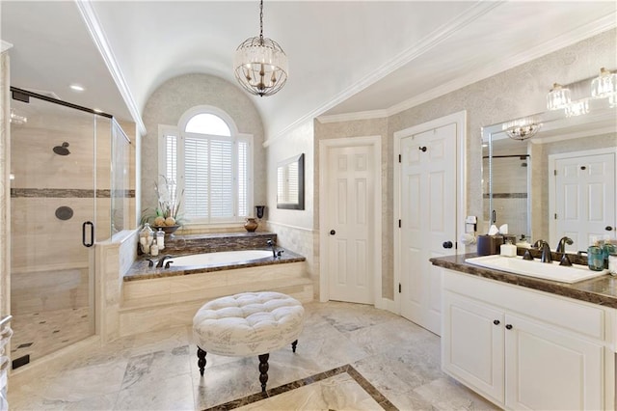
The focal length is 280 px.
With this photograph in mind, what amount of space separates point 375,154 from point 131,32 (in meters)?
2.71

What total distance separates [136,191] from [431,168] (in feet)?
12.3

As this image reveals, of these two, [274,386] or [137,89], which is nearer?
[274,386]

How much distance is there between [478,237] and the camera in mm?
2189

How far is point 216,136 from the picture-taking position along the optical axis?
4973mm

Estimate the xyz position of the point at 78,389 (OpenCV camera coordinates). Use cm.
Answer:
(-161, 129, 195)

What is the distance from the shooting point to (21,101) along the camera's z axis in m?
2.20

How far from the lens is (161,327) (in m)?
2.87

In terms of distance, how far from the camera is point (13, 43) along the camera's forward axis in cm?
182

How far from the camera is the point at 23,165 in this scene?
2.75 m

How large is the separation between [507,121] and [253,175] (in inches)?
158

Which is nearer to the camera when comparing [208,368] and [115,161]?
[208,368]

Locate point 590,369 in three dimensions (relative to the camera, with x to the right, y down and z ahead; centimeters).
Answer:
(132, 77, 130)

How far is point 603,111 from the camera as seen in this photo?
1.68 m

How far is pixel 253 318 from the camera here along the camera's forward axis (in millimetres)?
2033

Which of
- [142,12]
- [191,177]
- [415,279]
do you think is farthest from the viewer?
[191,177]

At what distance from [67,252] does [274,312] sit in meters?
2.55

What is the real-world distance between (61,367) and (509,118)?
13.2 ft

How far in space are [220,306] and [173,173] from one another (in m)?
3.18

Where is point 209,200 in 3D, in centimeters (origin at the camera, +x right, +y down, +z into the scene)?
(-176, -9, 495)

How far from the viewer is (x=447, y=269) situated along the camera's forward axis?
2.00 meters

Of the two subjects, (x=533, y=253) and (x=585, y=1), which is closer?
(x=585, y=1)

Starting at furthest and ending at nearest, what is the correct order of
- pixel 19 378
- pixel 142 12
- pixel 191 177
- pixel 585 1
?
pixel 191 177, pixel 142 12, pixel 19 378, pixel 585 1
